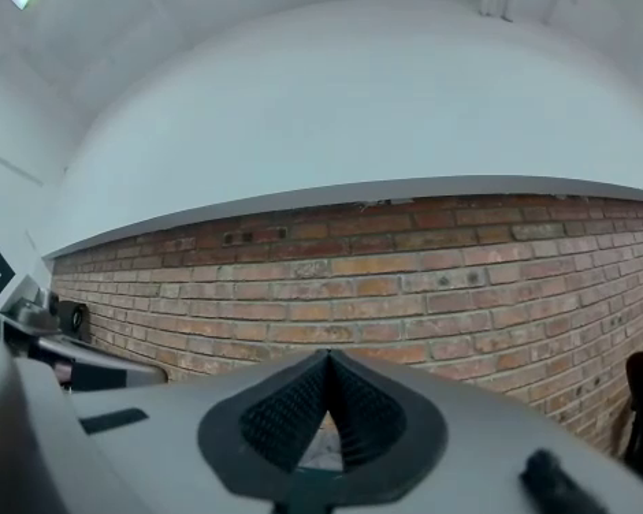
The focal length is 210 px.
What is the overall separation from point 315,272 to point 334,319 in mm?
137

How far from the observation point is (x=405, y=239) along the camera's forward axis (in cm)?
54.2

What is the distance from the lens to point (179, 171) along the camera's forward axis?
58.7 centimetres

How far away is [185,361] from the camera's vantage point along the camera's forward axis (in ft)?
1.96

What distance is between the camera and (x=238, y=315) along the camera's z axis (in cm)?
59.4

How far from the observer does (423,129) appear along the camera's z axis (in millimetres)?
451

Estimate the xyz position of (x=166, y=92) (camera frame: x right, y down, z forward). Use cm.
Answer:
(-82.6, -85.5, 75.7)

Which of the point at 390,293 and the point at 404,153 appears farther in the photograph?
the point at 390,293

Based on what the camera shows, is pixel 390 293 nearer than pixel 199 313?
Yes

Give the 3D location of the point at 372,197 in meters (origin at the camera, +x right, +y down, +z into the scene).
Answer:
(0.136, -0.159, 0.527)

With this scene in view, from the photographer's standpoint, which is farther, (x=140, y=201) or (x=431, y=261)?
(x=140, y=201)

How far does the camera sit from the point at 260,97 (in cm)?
58.8

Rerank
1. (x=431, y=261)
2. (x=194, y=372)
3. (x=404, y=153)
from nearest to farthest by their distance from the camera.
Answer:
(x=404, y=153) → (x=431, y=261) → (x=194, y=372)

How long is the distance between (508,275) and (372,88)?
0.68 m

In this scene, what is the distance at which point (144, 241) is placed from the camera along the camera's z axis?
0.78 meters

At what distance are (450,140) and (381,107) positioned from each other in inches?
8.46

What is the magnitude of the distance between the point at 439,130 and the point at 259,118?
533mm

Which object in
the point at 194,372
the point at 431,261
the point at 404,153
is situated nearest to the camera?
the point at 404,153

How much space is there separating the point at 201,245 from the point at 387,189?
643mm

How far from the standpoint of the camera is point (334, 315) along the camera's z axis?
0.54 meters

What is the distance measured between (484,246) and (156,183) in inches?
42.51

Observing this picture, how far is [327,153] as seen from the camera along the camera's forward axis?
488 millimetres

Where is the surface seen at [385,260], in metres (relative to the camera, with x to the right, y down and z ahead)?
(0.171, 0.010, 0.541)
